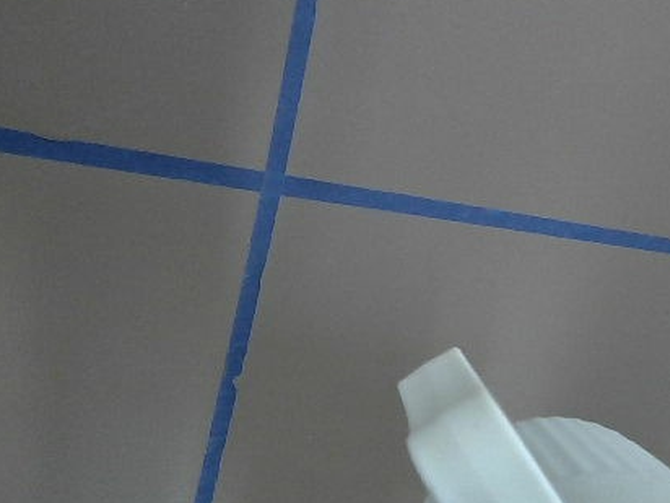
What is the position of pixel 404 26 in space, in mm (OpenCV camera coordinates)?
(32, -104, 353)

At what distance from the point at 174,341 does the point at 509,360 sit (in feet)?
0.65

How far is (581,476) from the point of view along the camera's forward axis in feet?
0.66

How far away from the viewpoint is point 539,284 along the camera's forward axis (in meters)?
0.43

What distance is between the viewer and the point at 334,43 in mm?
344

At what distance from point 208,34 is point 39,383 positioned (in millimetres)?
172

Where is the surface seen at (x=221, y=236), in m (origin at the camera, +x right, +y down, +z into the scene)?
(-0.052, -0.007, 0.355)

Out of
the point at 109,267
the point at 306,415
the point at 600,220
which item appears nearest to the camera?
the point at 109,267

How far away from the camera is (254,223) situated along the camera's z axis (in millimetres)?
359

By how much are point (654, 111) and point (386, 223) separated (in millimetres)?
171

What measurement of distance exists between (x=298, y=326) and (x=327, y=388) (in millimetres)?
42

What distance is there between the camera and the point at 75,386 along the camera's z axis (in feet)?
1.16

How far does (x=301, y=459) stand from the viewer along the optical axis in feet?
1.35

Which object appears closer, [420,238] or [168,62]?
[168,62]

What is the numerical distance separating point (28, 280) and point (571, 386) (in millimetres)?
321

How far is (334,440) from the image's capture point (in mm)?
416

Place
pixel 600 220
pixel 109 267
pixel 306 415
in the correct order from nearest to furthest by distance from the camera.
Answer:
pixel 109 267, pixel 306 415, pixel 600 220

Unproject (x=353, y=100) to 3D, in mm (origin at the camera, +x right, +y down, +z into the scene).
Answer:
(9, -70, 356)

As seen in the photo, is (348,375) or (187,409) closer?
(187,409)

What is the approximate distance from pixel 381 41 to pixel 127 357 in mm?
188

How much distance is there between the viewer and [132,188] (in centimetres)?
33.4

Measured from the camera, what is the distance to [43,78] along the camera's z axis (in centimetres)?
30.8

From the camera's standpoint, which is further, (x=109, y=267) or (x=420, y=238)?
(x=420, y=238)
